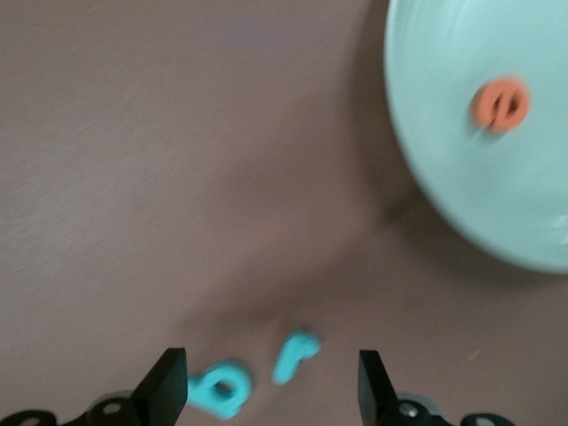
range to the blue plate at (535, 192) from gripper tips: 6.2 inches.
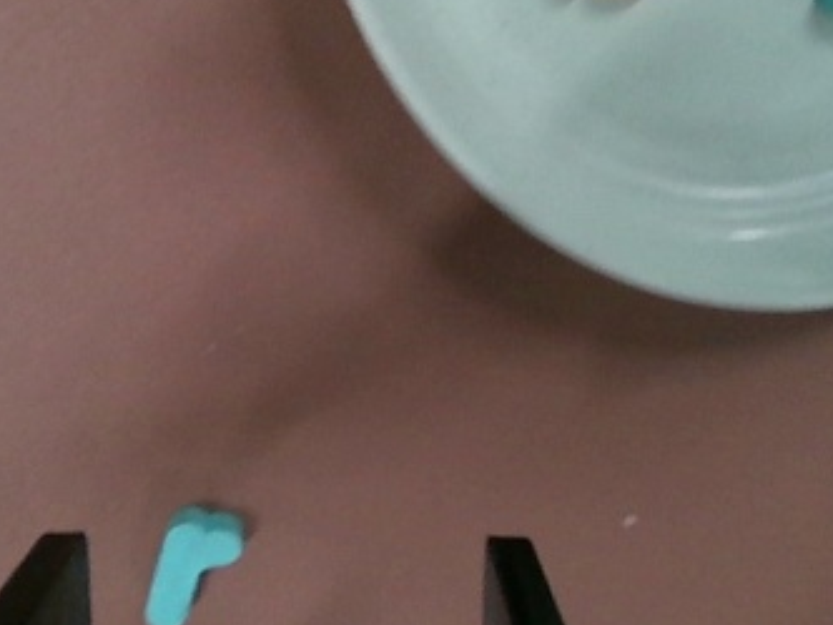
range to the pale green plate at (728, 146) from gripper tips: 5.0 inches.
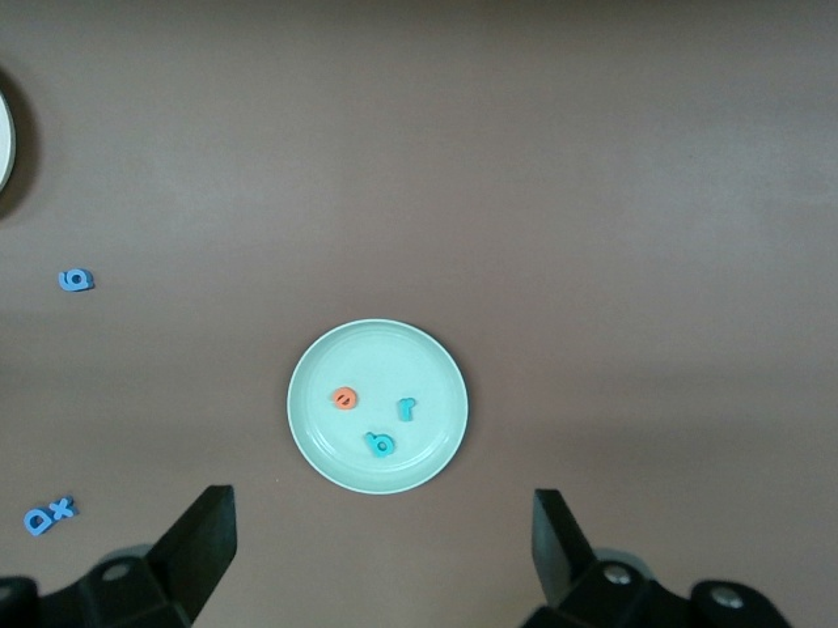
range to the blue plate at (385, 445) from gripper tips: 16.5 inches.
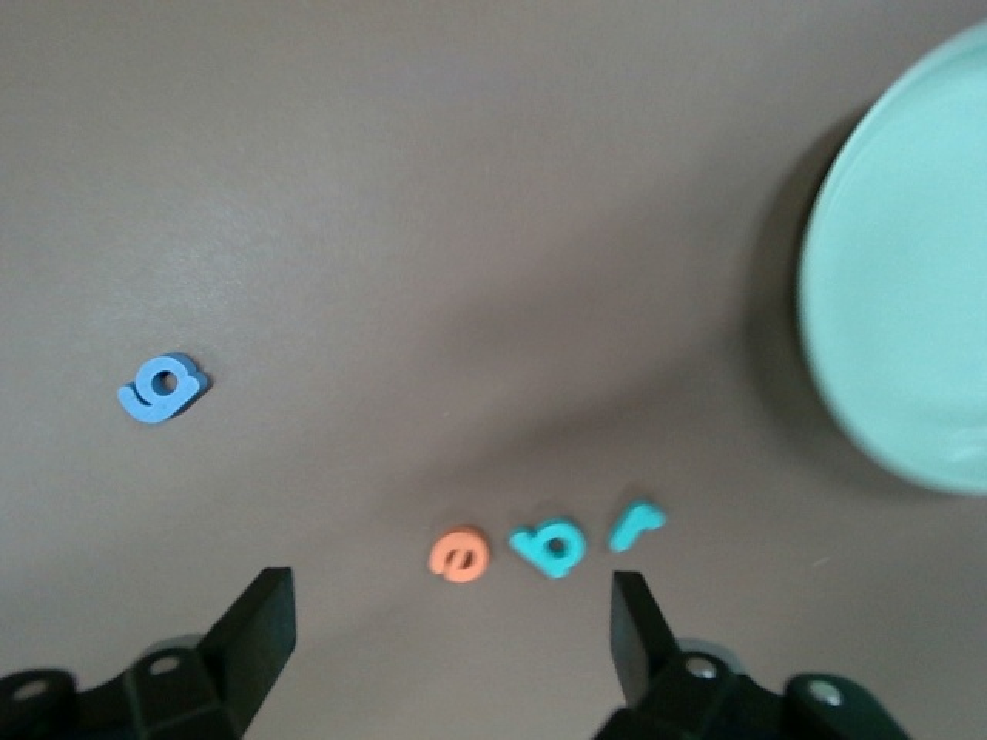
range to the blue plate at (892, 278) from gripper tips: 9.4 inches.
